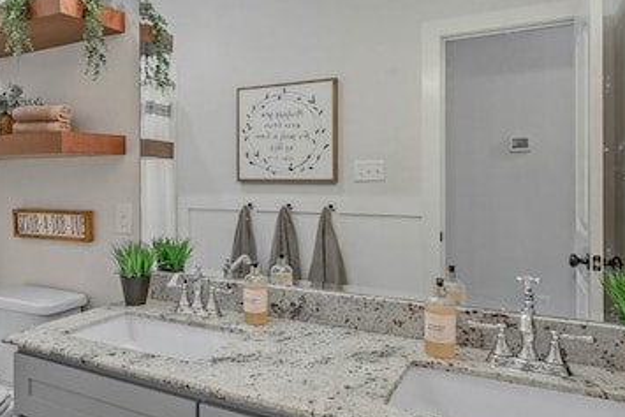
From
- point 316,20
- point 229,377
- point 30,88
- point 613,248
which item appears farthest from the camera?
point 30,88

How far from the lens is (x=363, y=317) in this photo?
5.34 feet

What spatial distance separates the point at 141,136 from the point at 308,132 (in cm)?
67

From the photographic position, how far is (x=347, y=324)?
164cm

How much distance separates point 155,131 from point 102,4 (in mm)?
540

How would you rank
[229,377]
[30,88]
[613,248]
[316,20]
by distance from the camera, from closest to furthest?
[229,377], [613,248], [316,20], [30,88]

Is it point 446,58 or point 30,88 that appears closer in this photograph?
point 446,58

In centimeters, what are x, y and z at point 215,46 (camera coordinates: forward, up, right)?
(188, 55, -34)

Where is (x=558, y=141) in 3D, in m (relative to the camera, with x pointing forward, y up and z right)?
(1.49, 0.16, 0.59)

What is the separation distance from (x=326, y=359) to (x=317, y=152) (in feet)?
2.18

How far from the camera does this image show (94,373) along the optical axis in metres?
1.29

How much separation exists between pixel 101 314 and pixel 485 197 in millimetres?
1206

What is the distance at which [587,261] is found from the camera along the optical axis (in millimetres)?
1454

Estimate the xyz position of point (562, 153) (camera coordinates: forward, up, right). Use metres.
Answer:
(1.48, 0.13, 0.60)

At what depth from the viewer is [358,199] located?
1.67 m

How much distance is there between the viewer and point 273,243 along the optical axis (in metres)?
1.79

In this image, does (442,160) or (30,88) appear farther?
(30,88)

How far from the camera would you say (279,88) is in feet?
5.80

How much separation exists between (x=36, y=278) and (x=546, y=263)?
1913mm

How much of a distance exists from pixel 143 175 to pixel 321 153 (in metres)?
0.70

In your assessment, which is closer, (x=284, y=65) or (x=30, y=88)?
(x=284, y=65)

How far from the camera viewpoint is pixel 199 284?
178cm

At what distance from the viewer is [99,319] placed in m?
1.65
